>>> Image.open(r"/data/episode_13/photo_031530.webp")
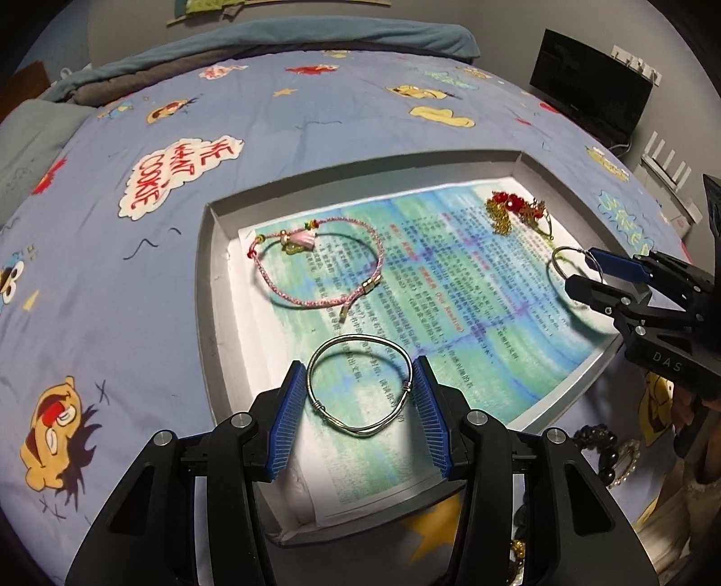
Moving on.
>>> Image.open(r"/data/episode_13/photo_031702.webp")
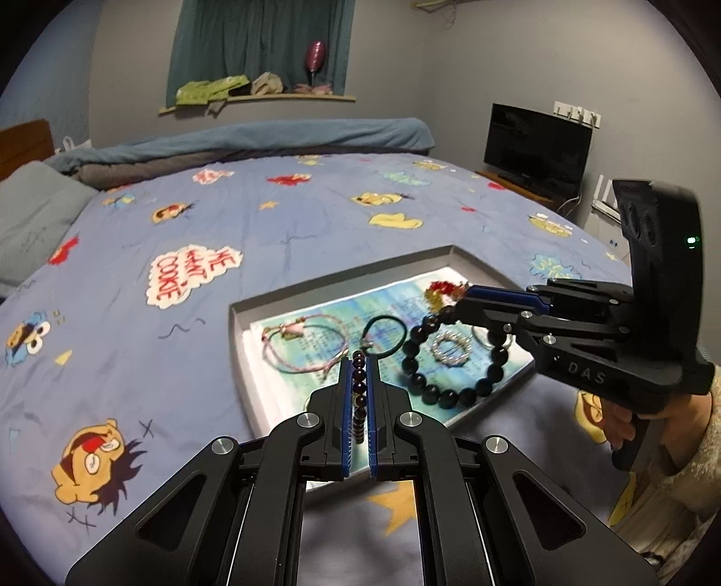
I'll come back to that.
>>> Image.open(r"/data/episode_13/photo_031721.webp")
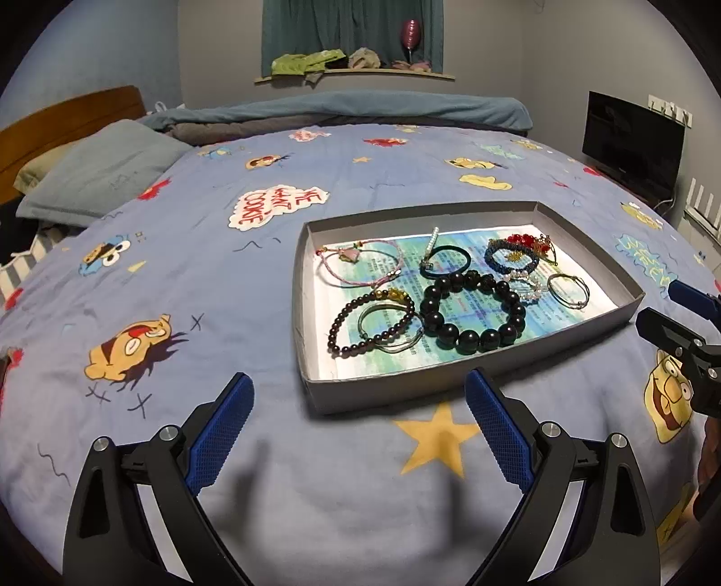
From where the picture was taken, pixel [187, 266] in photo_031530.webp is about 0.16 metres away.
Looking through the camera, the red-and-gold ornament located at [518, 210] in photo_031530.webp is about 0.21 metres away.
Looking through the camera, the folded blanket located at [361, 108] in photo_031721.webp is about 0.96 metres away.
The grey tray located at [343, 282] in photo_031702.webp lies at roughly 0.30 metres from the camera.
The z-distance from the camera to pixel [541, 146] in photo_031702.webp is 1.15 metres.
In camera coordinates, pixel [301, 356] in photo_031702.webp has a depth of 0.24 metres.
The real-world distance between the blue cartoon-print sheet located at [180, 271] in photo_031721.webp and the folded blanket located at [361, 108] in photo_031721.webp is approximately 1.04 metres.
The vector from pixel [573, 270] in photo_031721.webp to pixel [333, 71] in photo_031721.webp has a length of 2.25 metres.
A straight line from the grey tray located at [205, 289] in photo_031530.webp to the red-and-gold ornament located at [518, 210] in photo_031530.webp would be 0.25 metres long.
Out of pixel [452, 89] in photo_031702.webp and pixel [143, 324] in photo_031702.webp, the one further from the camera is pixel [452, 89] in photo_031702.webp.
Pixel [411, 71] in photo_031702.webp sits 1.94 metres from the camera.
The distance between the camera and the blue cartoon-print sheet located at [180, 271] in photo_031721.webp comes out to 0.27 metres.
